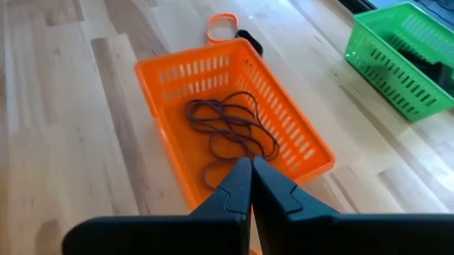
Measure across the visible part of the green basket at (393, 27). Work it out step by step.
Real span ≈ 12.0 cm
Edges: (377, 89), (440, 24)
Span in the image = √((440 - 377)² + (89 - 24)²) = 91 px
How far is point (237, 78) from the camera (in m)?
0.256
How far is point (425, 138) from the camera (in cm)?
26.9
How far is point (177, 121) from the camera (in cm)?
23.6
